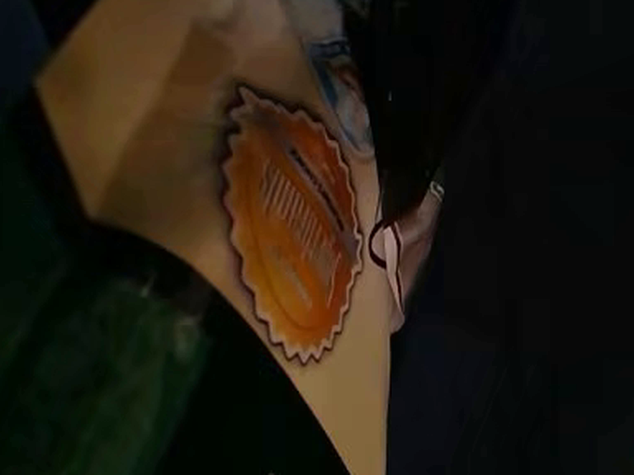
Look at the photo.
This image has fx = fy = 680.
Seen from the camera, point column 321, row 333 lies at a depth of 6.4 cm.
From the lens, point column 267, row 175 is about 6.3 cm away.
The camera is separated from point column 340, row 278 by 6.8 cm.
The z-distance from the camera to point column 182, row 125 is 6.1 cm.
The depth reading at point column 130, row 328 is 5.3 cm.
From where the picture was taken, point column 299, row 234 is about 6.4 cm away.
